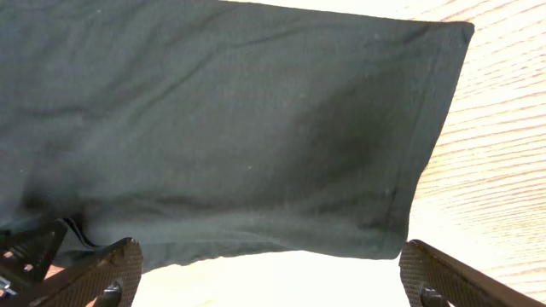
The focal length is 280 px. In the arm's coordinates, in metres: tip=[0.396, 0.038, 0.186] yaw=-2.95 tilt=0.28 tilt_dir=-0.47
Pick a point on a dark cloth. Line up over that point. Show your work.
Dark cloth: pixel (220, 126)
Where the gripper would land: (313, 139)
Offset right in the picture ≈ -0.100 m
Offset up in the picture ≈ 0.007 m
Picture right, in the arm's axes = (cos(yaw), sin(yaw)) = (cos(-2.95), sin(-2.95)) = (-0.982, -0.190)
Picture up, in the arm's axes = (-sin(yaw), cos(yaw)) = (0.190, -0.982)
Move = offset right × picture right + offset up × picture up = -0.100 × (-0.982, -0.190) + 0.007 × (0.190, -0.982) = (0.100, 0.012) m
New position = tip + move = (0.396, 0.038) + (0.100, 0.012) = (0.496, 0.050) m
Distance to move = √(0.100² + 0.012²) = 0.101 m
Lined up before the move (within 0.02 m)? 0.101 ≥ 0.02, so no
